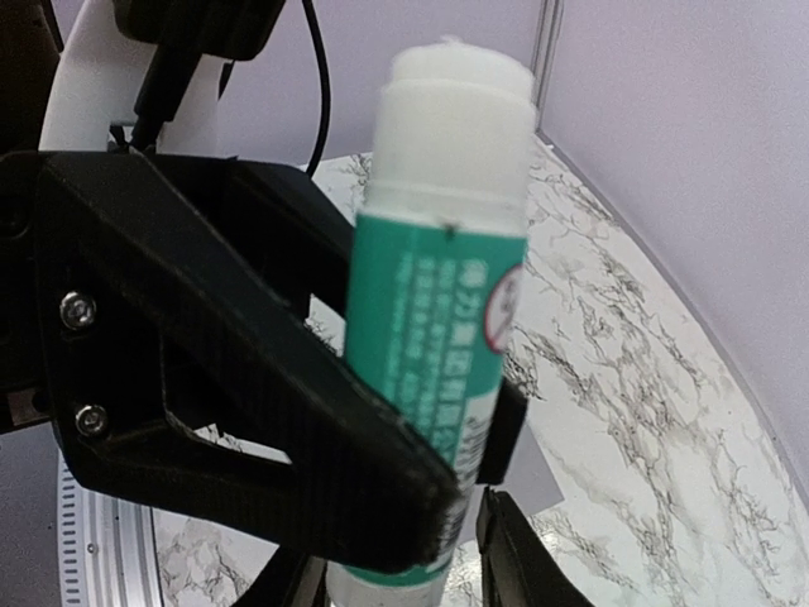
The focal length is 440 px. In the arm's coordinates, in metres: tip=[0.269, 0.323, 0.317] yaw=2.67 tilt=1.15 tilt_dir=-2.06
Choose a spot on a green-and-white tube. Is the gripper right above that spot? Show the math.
Green-and-white tube: pixel (439, 240)
Spot straight below the gripper: (398, 522)
Offset right in the picture: about 0.001 m
Offset up in the picture: about 0.009 m
Picture right, in the arm's axes = (cos(yaw), sin(yaw)) = (cos(2.67), sin(2.67)) = (-0.891, 0.454)
Picture up, in the arm's axes = (-sin(yaw), cos(yaw)) = (-0.454, -0.891)
Move = offset right * picture right + offset up * picture up = 0.001 * (-0.891, 0.454) + 0.009 * (-0.454, -0.891) = (-0.005, -0.008) m
Target = tip + move = (0.269, 0.323) + (-0.005, -0.008) = (0.264, 0.315) m
Length of the move = sqrt((-0.005)^2 + (-0.008)^2) = 0.009 m
Lined up (within 0.02 m)? 0.009 < 0.02, so yes
